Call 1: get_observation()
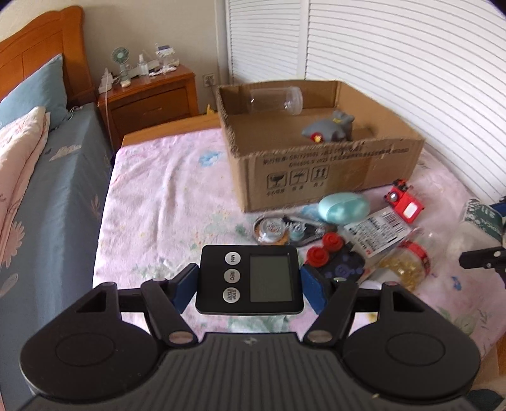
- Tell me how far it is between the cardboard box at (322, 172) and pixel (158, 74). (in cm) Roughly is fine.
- 112 cm
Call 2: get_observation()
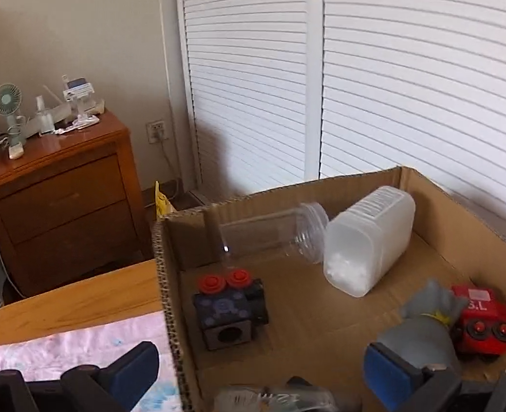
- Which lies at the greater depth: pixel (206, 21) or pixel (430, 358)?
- Pixel (206, 21)
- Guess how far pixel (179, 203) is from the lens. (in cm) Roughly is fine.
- 154 cm
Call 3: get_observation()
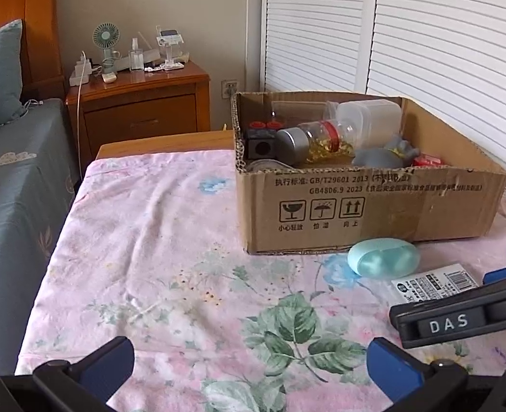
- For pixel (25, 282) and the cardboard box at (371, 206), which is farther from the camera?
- Pixel (25, 282)
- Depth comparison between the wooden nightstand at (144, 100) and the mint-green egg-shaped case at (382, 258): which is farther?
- The wooden nightstand
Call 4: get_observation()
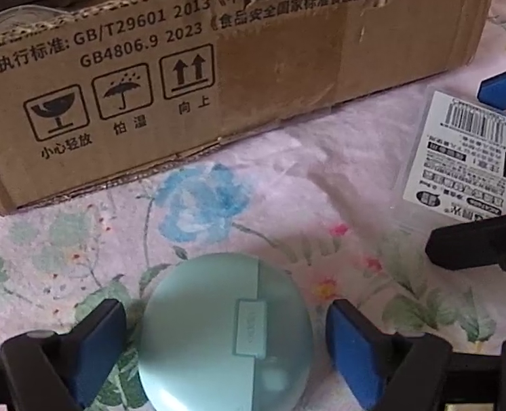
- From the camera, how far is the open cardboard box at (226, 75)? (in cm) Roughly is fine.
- 18 cm
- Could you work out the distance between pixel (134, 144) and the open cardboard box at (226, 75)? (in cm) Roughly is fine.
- 4 cm
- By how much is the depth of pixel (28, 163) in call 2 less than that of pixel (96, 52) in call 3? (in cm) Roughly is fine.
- 43 cm
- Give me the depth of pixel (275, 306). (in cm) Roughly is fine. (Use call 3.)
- 25 cm
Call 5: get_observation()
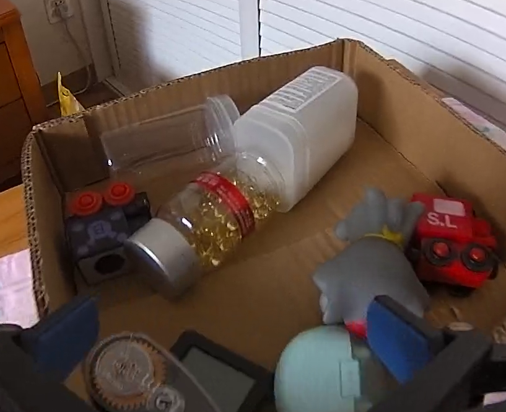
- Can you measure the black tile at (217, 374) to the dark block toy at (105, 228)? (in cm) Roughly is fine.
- 10 cm
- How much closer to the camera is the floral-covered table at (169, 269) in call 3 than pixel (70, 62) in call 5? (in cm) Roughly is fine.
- 111 cm
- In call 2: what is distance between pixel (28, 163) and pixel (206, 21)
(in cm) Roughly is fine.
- 69 cm
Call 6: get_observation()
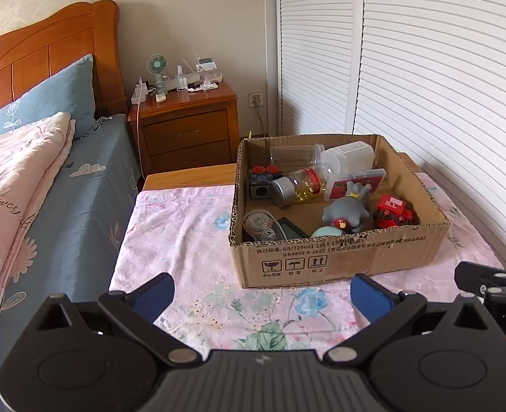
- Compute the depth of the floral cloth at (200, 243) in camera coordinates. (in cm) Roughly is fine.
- 37 cm
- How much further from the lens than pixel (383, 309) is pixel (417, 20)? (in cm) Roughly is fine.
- 34 cm
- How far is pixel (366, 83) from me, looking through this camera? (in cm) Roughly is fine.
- 71 cm
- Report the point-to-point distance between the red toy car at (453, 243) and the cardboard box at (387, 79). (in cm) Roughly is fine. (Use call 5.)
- 14 cm
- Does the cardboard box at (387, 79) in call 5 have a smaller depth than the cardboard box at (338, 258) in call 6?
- No
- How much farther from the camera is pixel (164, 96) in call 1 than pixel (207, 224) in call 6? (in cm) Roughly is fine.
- 56 cm
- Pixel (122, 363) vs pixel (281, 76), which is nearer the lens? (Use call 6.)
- Pixel (122, 363)
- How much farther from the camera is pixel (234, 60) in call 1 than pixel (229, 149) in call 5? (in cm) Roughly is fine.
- 93 cm
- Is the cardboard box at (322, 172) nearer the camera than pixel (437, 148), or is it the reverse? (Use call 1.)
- The cardboard box at (322, 172)
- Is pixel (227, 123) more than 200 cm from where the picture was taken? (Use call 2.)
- No
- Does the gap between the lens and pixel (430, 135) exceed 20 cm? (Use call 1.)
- Yes
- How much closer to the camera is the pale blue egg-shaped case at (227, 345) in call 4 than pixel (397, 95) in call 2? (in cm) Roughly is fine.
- 43 cm
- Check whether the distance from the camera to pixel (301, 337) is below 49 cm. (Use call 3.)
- Yes
